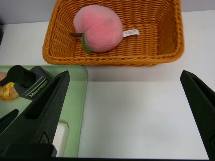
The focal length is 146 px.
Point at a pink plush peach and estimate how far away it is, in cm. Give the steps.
Location: (98, 29)
Edge pixels: (84, 38), (116, 13)
Apparent size = √((116 - 84)² + (38 - 13)²) = 41 px
Real size ≈ 9.5 cm
Distance from the camera = focal length × real size / apparent size = 146 × 9.5 / 41 = 33.8 cm
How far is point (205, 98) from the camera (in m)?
0.09
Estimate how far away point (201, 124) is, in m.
0.09
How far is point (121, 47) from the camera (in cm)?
37.6
